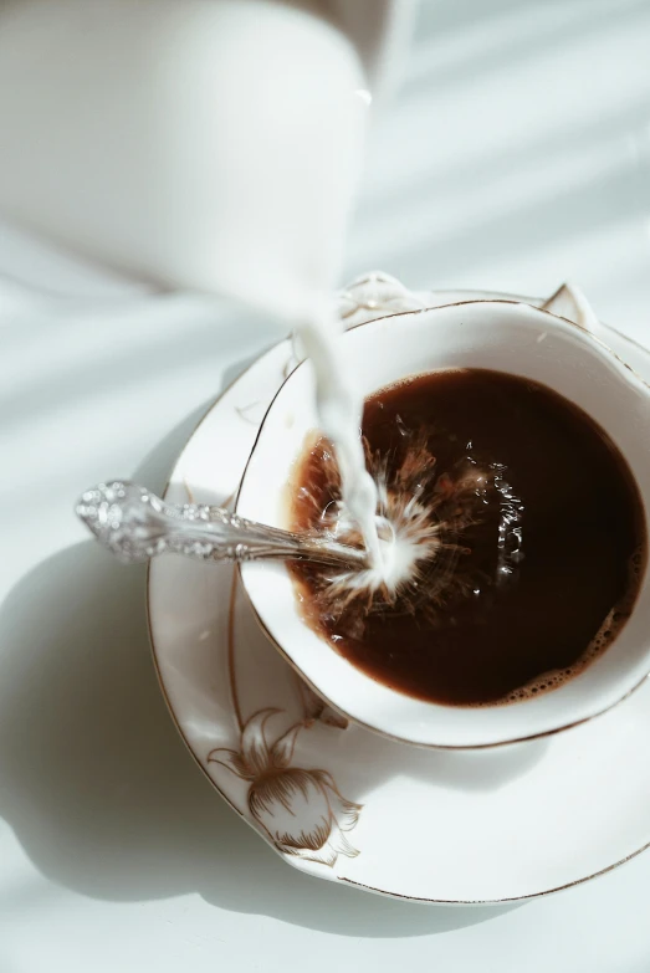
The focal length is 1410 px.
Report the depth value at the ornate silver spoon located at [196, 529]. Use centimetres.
~32.7 cm

